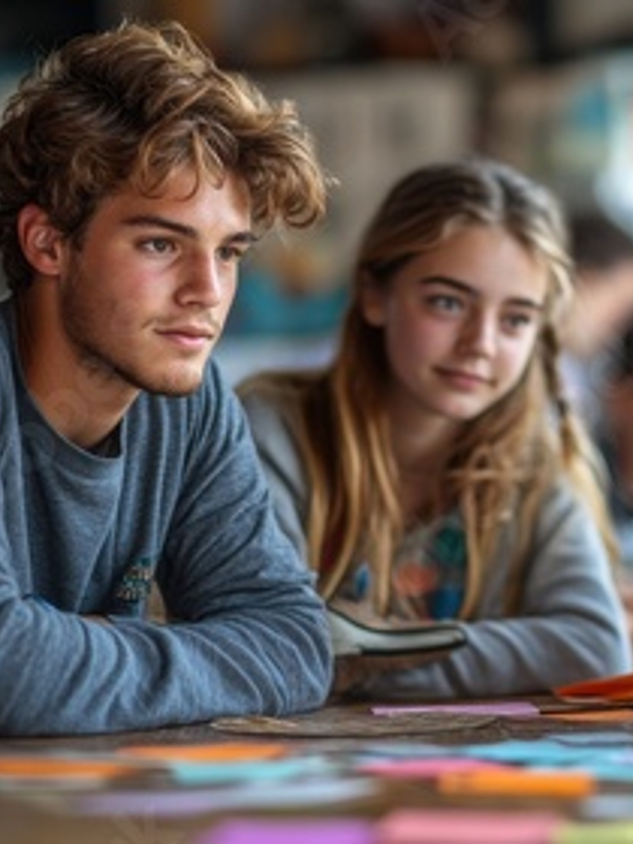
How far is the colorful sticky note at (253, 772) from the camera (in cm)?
163.7
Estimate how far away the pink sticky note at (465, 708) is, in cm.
199.8
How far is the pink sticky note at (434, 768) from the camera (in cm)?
165.6
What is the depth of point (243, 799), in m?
1.55
